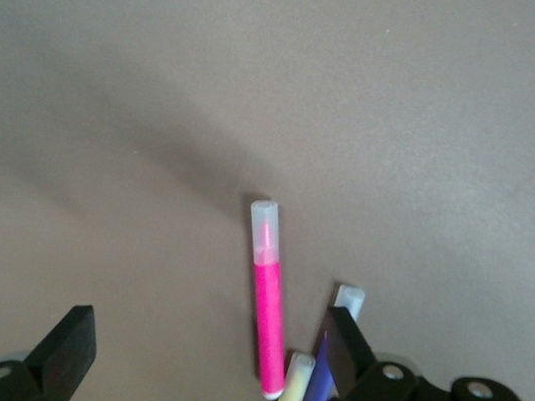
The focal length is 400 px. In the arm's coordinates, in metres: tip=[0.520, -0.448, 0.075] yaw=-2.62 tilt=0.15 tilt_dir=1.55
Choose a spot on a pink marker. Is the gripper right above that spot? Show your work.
Pink marker: at (267, 312)
Going straight down, the gripper lands at: (229, 256)
Offset right in the image ≈ 0.024 m
Offset up in the image ≈ -0.032 m
Image right, in the arm's axes = (cos(yaw), sin(yaw)) = (cos(-2.62), sin(-2.62)) = (-0.867, -0.498)
Image up, in the arm's axes = (-sin(yaw), cos(yaw)) = (0.498, -0.867)
Move = offset right × image right + offset up × image up = 0.024 × (-0.867, -0.498) + (-0.032) × (0.498, -0.867) = (-0.037, 0.016) m
Goal = tip + move = (0.520, -0.448) + (-0.037, 0.016) = (0.483, -0.432) m
Distance to move = √((-0.037)² + 0.016²) = 0.040 m
Lined up (within 0.02 m)? 0.040 ≥ 0.02, so no
